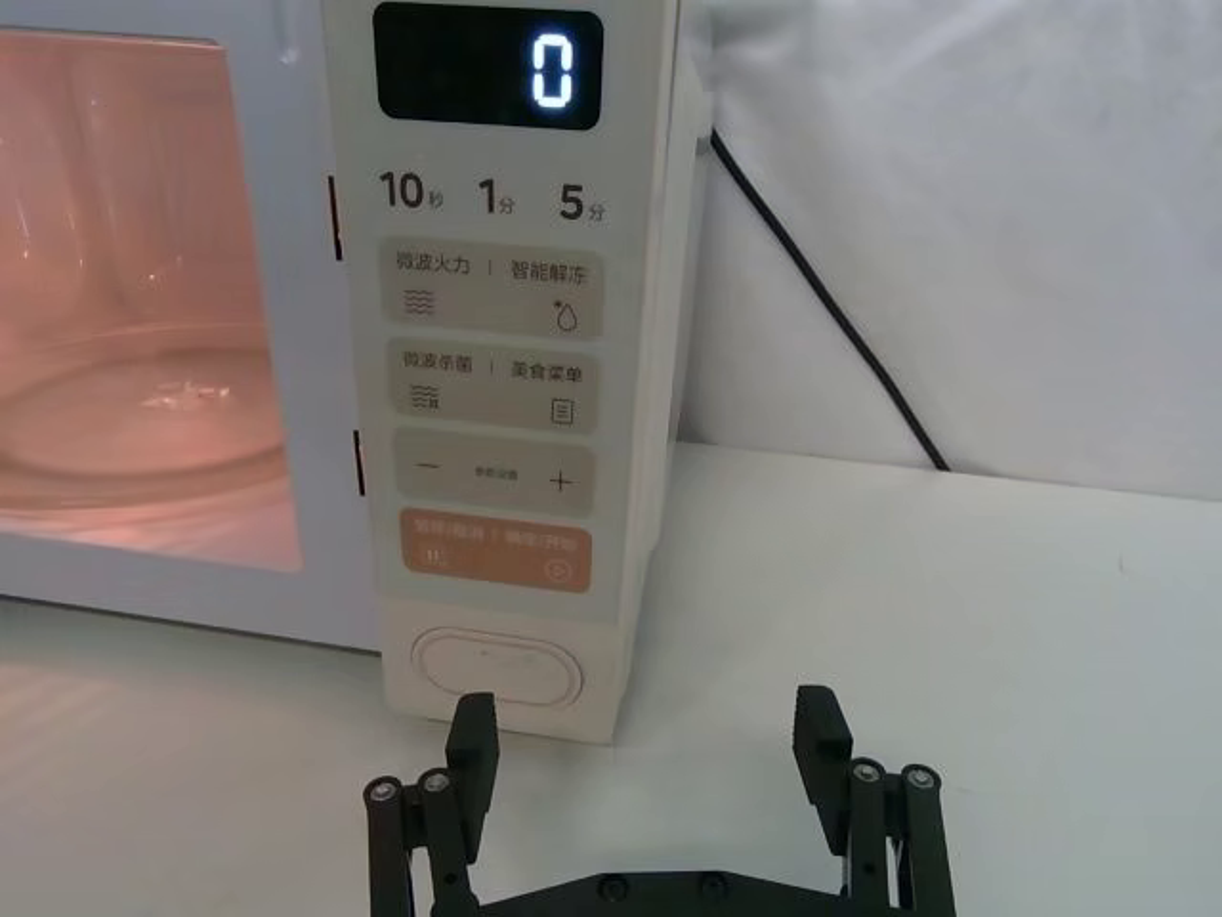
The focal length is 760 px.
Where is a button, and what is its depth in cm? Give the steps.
Pixel: (531, 673)
Opposite edges: (414, 655), (580, 679)
Size in pixels = sqrt((580 - 414)^2 + (679 - 655)^2) = 168 px
Real size: about 5.5 cm
Distance = focal length * real size / size in pixels = 760 * 5.5 / 168 = 24.9 cm
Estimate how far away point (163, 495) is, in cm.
32.2
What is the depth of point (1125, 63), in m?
0.369
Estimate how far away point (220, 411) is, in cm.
39.6
